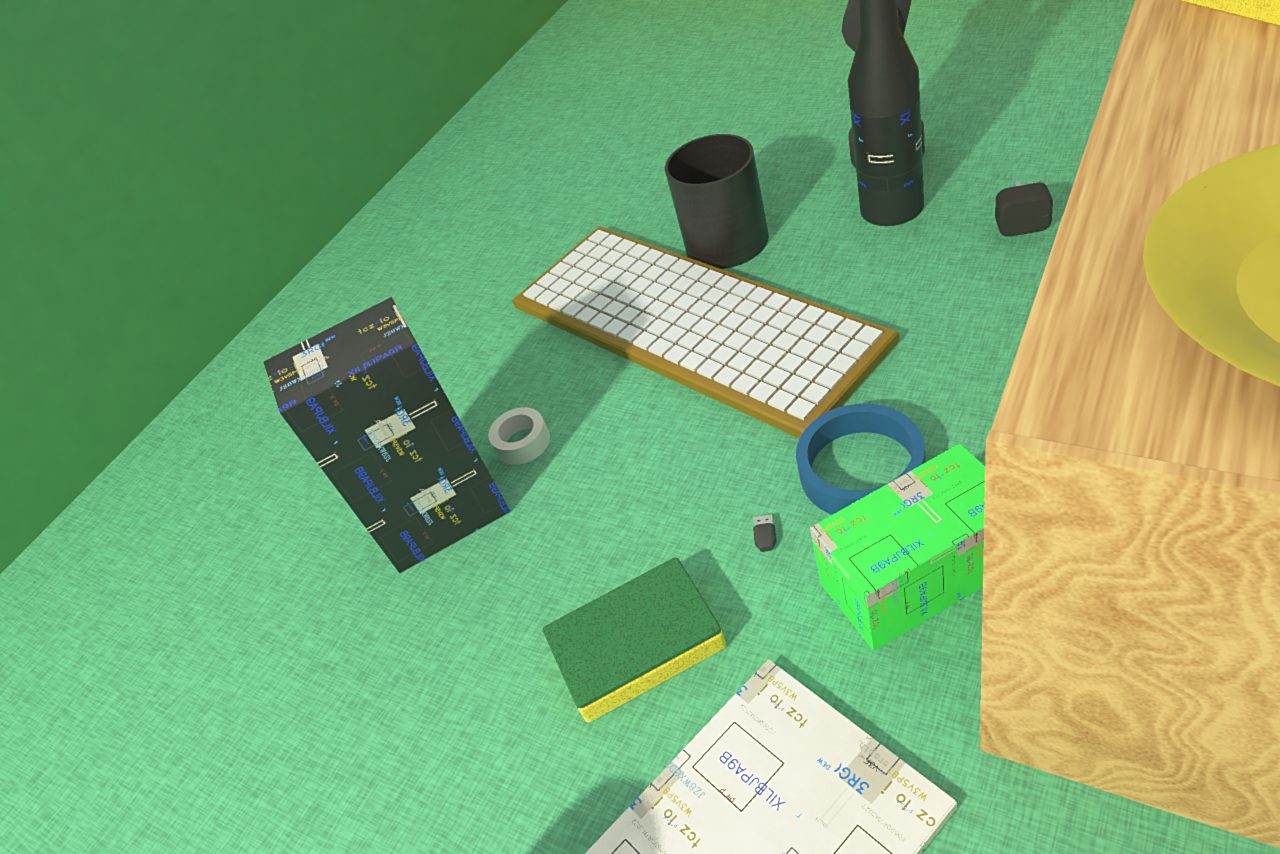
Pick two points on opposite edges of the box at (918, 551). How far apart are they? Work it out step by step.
Actual span ≈ 9.0 cm
Edge pixels: (881, 487), (949, 606)
Apparent span = sqrt((949 - 881)^2 + (606 - 487)^2) = 137 px
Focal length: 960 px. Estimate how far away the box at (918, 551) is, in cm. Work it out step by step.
Depth = focal length * actual span / apparent span = 960 * 9.0 / 137 = 63.1 cm
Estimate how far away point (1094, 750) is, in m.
0.508
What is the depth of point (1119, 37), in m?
1.032
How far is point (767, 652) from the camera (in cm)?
64.3
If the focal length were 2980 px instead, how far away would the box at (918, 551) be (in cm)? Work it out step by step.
Depth = focal length * actual span / apparent span = 2980 * 9.0 / 137 = 195.8 cm
